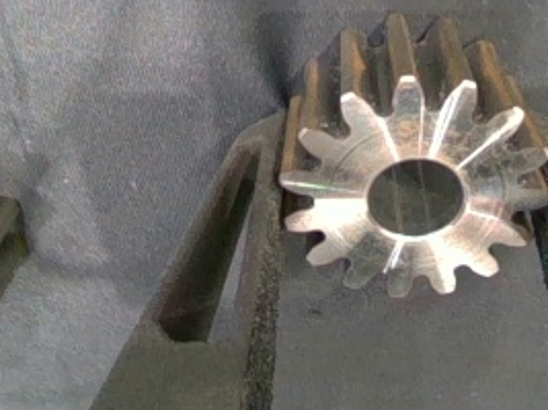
what is distance of the smaller gear located at (409, 183) to the camera
Write numbers in words. -> Eleven centimetres.
The point at (393, 283) is how far from the smaller gear located at (409, 183)? Write numbers in words. -> Two centimetres.
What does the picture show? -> A metal gear beside a dark gripper finger, seen against a grey surface.
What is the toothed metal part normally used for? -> Transmitting rotation between machine parts
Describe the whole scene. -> A shiny metal gear with a round hole through its centre is on the right, with its long, brownish teeth extending back behind the bright front face. To its left is a dark gripper finger with a long opening in it, and part of another dark piece shows at the left edge. The background is a plain grey surface.
Quick sanity check: the point at (115, 228) more than 20 centimetres out from the camera? (yes/no) -> No.
